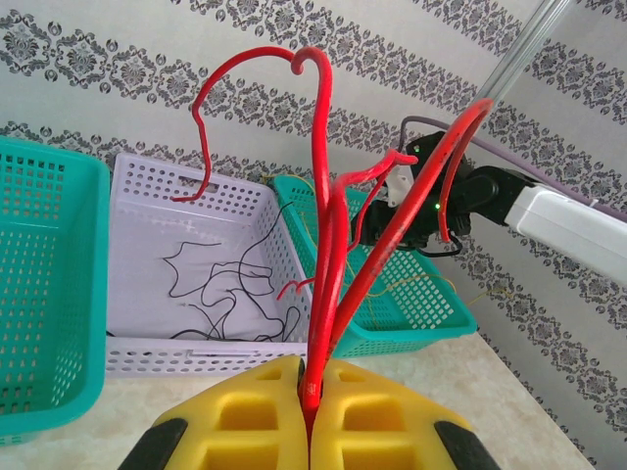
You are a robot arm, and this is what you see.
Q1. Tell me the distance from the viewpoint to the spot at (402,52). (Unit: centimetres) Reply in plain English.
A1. The spot at (402,52) lies at roughly 68.0cm from the camera.

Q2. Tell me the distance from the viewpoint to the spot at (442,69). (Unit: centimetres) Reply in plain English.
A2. The spot at (442,69) lies at roughly 74.9cm from the camera.

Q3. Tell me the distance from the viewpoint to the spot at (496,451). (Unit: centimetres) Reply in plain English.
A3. The spot at (496,451) lies at roughly 55.9cm from the camera.

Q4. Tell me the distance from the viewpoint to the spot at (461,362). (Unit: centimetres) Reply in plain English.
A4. The spot at (461,362) lies at roughly 68.7cm from the camera.

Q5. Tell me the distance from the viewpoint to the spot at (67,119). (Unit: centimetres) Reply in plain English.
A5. The spot at (67,119) lies at roughly 50.6cm from the camera.

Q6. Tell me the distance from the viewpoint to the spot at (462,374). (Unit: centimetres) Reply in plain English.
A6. The spot at (462,374) lies at roughly 66.3cm from the camera.

